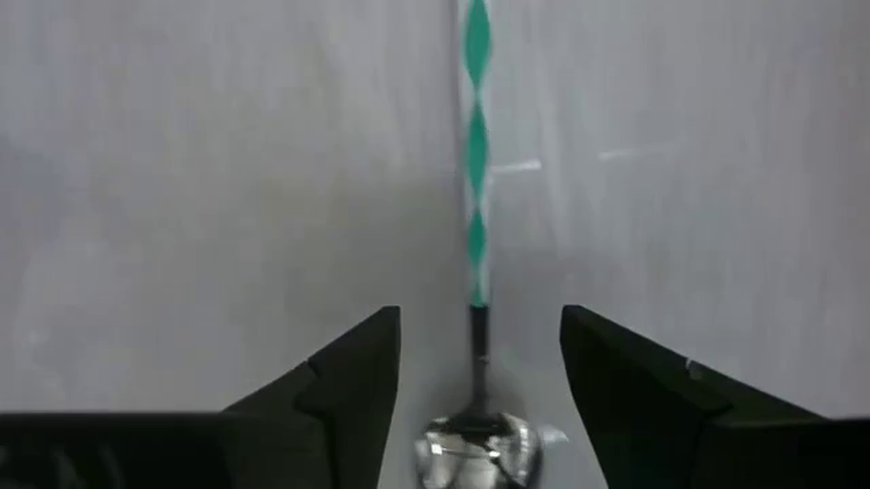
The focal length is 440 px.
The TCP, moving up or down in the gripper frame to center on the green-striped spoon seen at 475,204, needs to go 21mm up.
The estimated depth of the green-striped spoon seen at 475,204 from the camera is 133mm.
